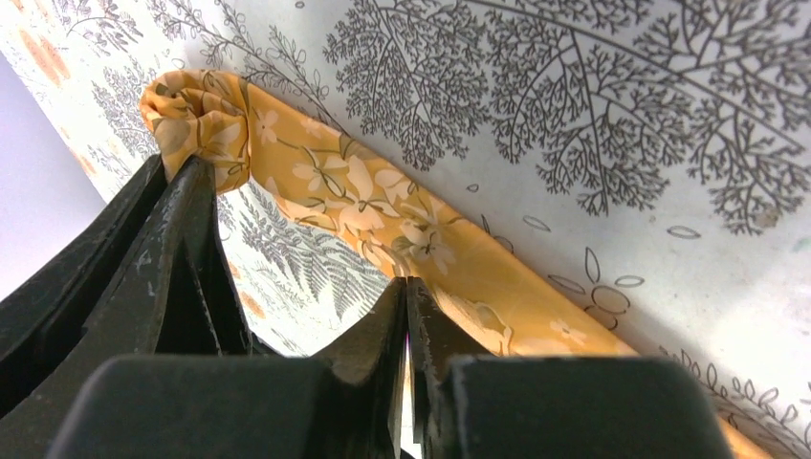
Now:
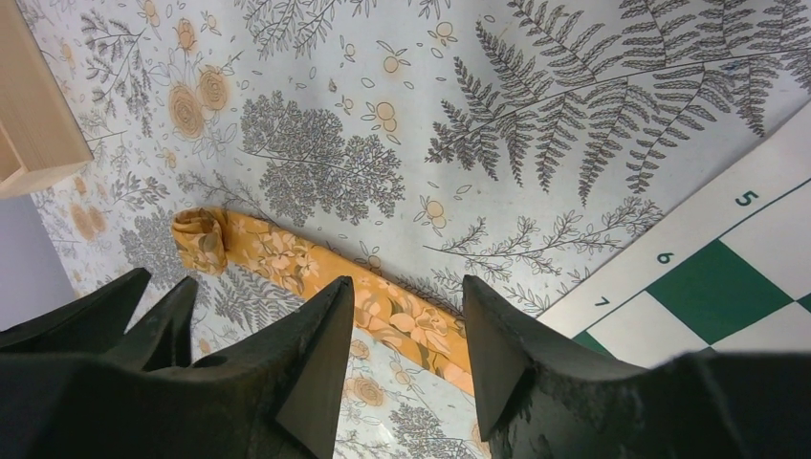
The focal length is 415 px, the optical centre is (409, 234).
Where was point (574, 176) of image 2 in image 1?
out of view
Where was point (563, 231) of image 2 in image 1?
out of view
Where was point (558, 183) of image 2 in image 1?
out of view
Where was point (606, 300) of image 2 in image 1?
out of view
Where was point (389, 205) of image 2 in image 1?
[769, 202]
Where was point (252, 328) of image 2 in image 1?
[300, 281]
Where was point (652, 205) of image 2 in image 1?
out of view
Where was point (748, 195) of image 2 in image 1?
out of view
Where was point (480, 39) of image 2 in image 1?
out of view
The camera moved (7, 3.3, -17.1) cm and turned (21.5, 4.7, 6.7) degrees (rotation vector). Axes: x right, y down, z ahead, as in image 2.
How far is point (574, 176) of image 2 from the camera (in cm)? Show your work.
In image 1: out of view, so can't triangulate
Depth ≈ 18.9 cm
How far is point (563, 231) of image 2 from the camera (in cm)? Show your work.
In image 1: out of view, so can't triangulate
Depth ≈ 20.1 cm
